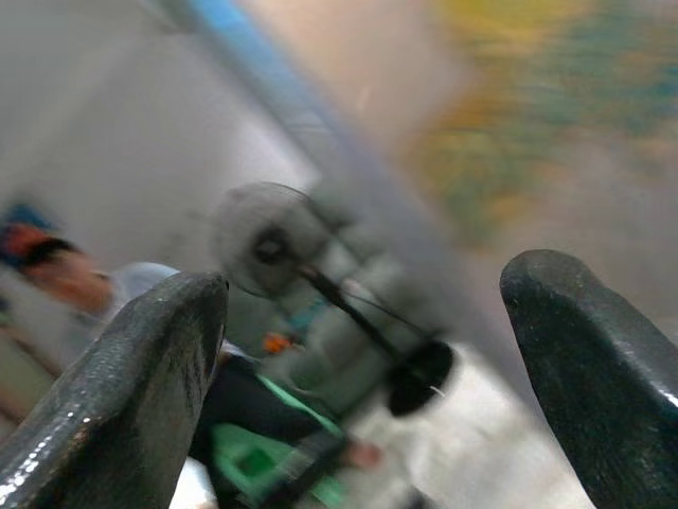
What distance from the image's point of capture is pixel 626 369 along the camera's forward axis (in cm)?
6.1

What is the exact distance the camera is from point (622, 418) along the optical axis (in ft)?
0.207

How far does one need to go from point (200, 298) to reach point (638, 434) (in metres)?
0.075

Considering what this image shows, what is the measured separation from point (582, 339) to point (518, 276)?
2.3cm

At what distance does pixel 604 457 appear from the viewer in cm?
6.7

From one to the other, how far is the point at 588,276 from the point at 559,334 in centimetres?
1.4

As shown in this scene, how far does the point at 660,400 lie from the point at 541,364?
2.7 centimetres

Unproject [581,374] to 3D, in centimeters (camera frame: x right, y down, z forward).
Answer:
(4.0, 2.1, 7.1)

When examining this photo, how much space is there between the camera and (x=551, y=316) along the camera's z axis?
0.254 feet

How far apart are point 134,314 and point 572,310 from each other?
0.074 meters

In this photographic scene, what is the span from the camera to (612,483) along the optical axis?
66 millimetres

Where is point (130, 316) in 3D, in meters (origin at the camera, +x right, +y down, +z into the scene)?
(-0.034, 0.011, 0.071)

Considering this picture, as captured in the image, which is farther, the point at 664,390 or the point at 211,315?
the point at 211,315

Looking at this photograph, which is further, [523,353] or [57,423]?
[523,353]

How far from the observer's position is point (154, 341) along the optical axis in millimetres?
67

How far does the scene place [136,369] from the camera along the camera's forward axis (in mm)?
62

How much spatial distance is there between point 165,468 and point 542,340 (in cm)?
7.1

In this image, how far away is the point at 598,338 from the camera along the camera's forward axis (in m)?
0.065

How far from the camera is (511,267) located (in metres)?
0.098

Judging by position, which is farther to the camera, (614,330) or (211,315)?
(211,315)

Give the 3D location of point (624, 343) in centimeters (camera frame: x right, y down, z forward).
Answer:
(4.2, 1.4, 6.3)
